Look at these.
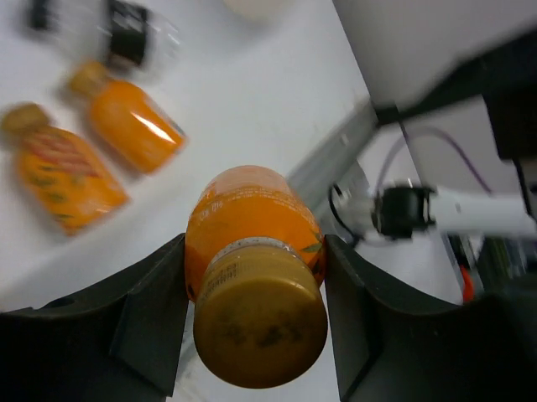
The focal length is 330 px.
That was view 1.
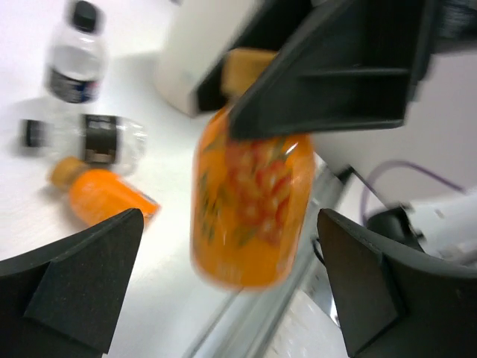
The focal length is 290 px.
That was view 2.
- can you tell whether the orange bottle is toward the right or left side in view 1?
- left
